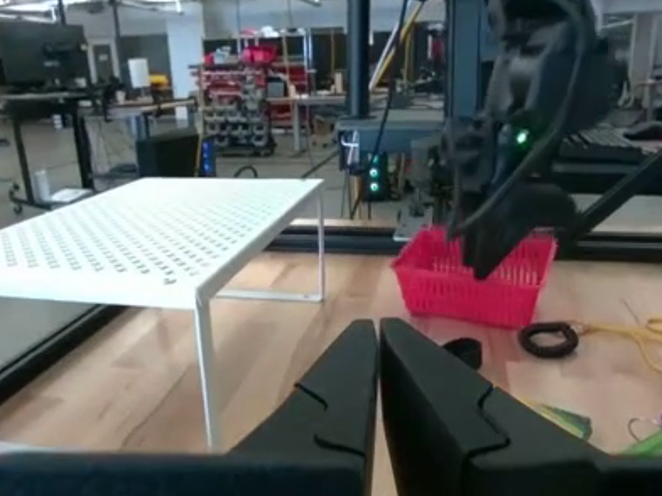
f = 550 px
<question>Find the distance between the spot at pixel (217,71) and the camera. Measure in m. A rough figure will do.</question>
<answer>The depth is 4.35m.</answer>
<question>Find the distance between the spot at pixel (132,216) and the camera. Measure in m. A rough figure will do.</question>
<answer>The depth is 0.45m.</answer>
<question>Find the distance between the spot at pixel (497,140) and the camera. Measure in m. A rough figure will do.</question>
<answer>The depth is 0.46m.</answer>
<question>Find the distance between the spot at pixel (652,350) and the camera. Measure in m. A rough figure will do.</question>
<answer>The depth is 0.49m.</answer>
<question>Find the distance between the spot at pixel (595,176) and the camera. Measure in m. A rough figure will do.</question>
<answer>The depth is 0.99m.</answer>
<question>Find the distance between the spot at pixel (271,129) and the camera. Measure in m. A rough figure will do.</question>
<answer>The depth is 4.46m.</answer>
